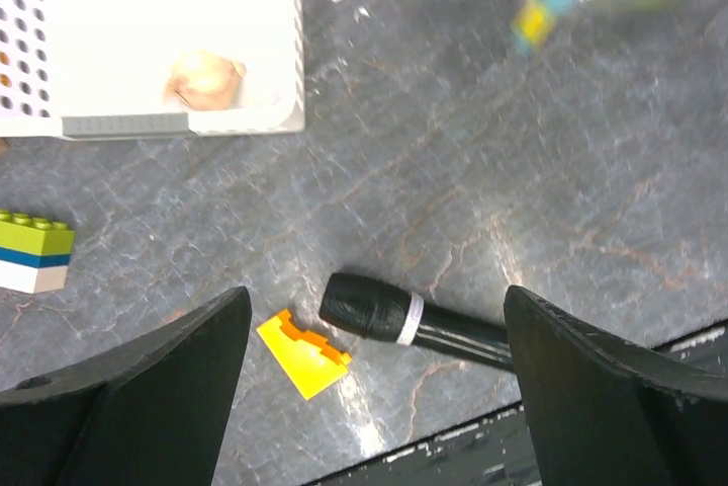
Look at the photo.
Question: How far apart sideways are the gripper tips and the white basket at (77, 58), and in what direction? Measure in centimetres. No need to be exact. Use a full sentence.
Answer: The lateral move that lines the hand up with the white basket is 24cm left.

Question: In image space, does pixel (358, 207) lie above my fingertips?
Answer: Yes.

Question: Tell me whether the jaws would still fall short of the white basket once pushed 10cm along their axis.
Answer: yes

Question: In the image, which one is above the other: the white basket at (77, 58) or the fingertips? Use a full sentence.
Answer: In the image, the white basket at (77, 58) is above the fingertips.

